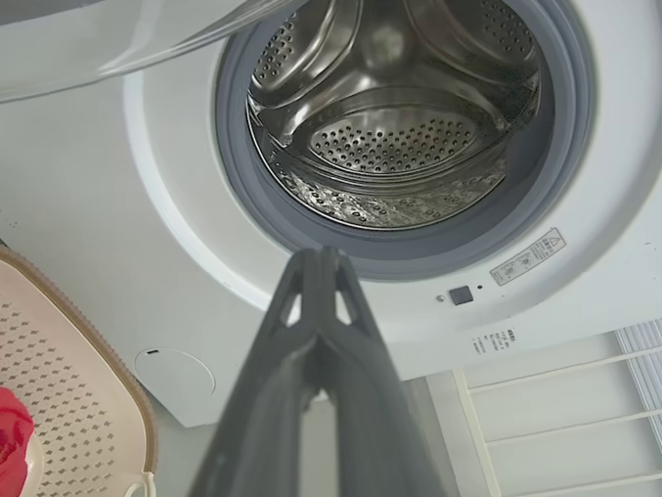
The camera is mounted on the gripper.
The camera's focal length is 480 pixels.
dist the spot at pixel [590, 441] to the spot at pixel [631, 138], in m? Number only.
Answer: 1.948
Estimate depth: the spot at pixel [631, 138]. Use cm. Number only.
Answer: 42.2
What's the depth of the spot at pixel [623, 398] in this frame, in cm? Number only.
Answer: 194.4
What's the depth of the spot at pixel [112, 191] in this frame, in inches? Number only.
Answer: 19.4
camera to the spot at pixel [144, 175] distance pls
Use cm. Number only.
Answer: 47.7
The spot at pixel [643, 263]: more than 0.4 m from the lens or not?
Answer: Yes
